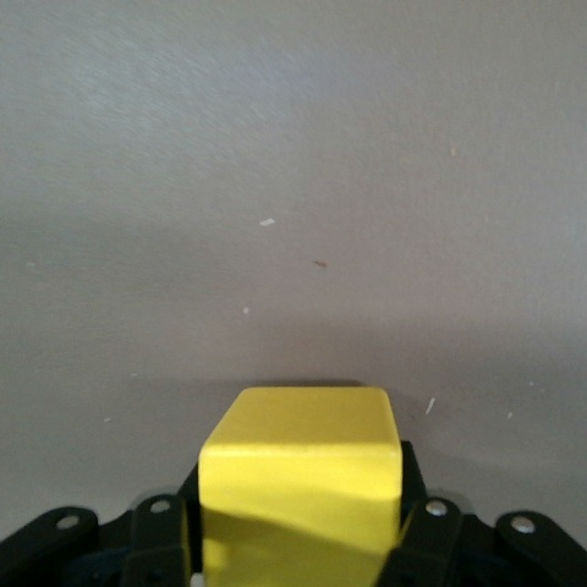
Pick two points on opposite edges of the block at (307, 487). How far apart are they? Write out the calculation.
True size ≈ 5.1 cm
Edge pixels: (199, 487), (400, 487)
Apparent size = 400 − 199 = 201 px
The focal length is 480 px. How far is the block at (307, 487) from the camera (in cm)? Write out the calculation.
Distance from the camera = focal length × true size / apparent size = 480 × 5.1 / 201 = 12.2 cm
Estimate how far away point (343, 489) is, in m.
0.12
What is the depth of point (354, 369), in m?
0.17
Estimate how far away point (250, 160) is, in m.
0.16
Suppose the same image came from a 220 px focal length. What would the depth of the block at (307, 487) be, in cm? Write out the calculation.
Distance from the camera = focal length × true size / apparent size = 220 × 5.1 / 201 = 5.6 cm
